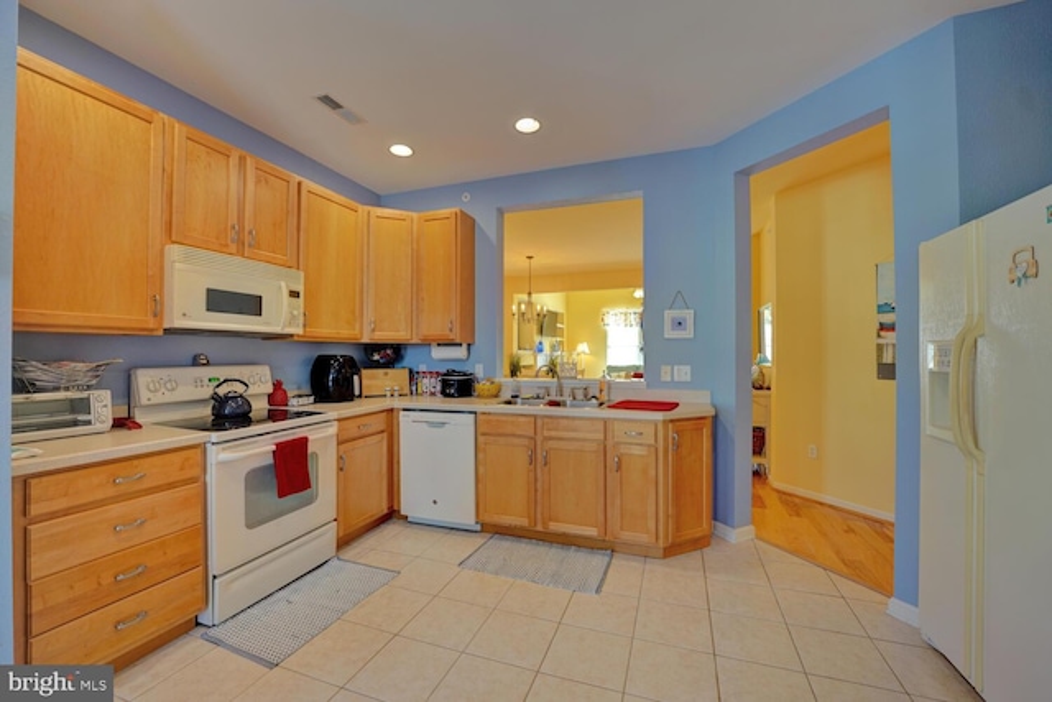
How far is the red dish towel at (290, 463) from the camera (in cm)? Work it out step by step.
Endpoints: (290, 439), (294, 495)
Physical size ~ 28.7 cm
Apparent size = sqrt((294 - 290)**2 + (495 - 439)**2) = 56 px
Focal length ~ 440 px
Depth = focal length * physical size / apparent size = 440 * 28.7 / 56 = 225.5 cm
